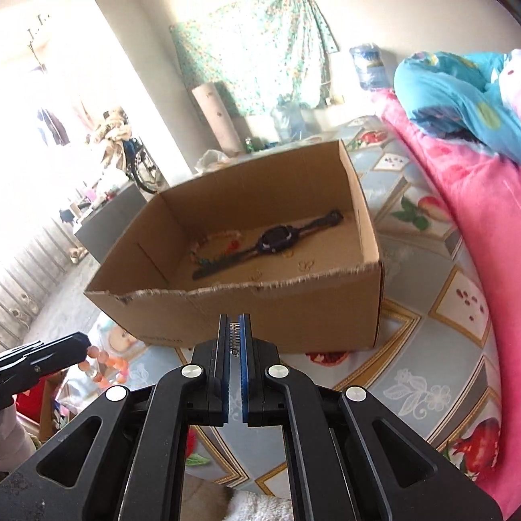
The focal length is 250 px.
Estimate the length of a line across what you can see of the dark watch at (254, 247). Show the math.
True size ≈ 22.6 cm
Edges: (197, 269), (341, 215)
Size in pixels = √((341 - 197)² + (269 - 215)²) = 154 px
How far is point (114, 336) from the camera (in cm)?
35.0
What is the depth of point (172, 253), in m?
0.40
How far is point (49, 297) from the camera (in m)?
1.90
